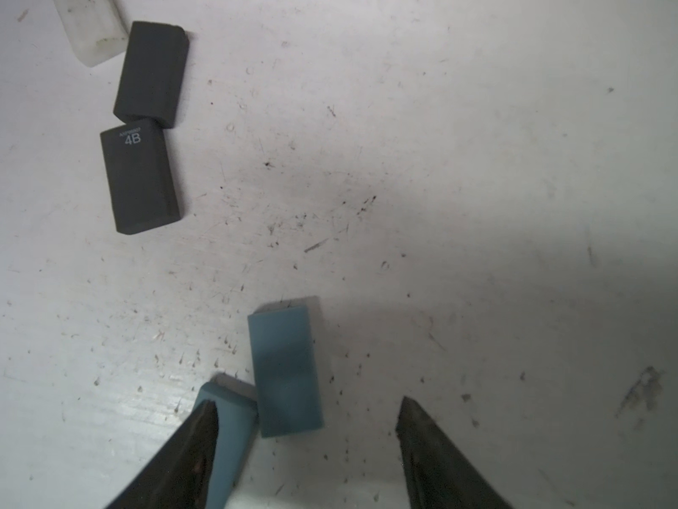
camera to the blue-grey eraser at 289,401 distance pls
approximately 11.3 cm
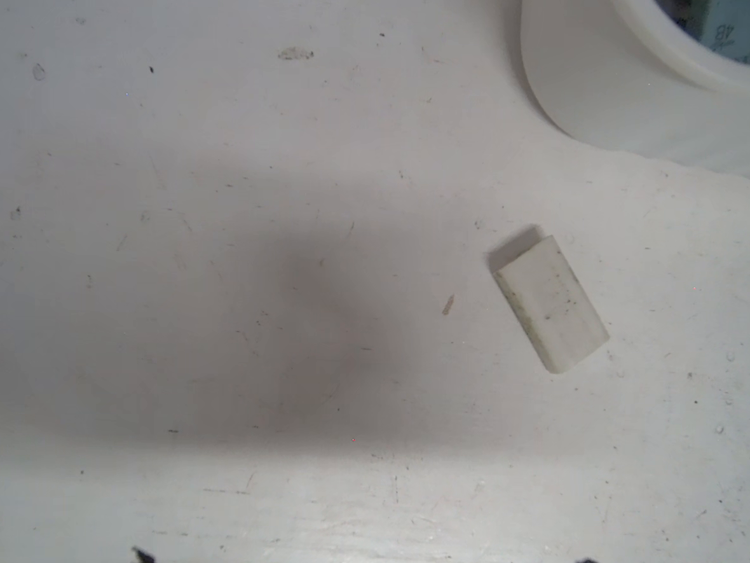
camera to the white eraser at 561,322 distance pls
approximately 16.1 cm
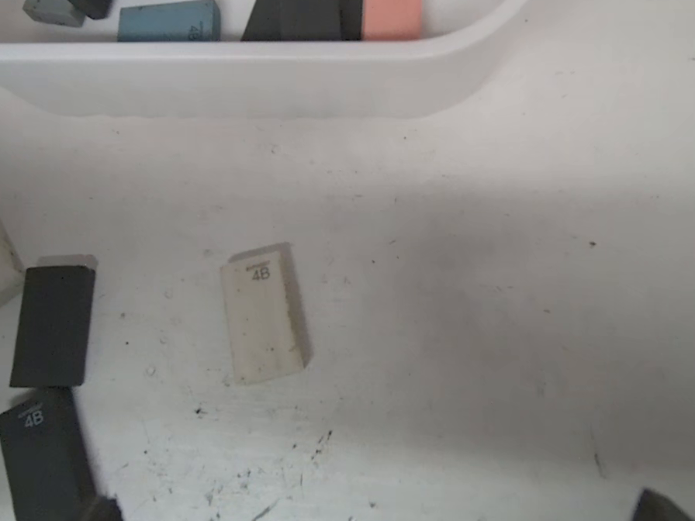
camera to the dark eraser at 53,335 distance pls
approximately 20.6 cm
